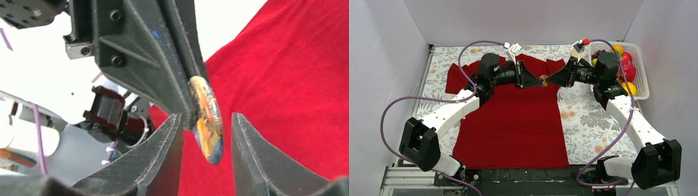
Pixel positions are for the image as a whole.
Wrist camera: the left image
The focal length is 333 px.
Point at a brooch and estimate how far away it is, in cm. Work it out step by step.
Position in the image: (205, 103)
Opposite edges: (202, 76), (213, 163)
Apparent size = √((213 − 202)² + (163 − 76)²) = 88 px
Physical size ≈ 4.4 cm
Depth = focal length × physical size ÷ apparent size = 333 × 4.4 ÷ 88 = 16.7 cm
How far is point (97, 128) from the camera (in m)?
0.575
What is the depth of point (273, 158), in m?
0.092
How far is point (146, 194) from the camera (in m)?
0.065
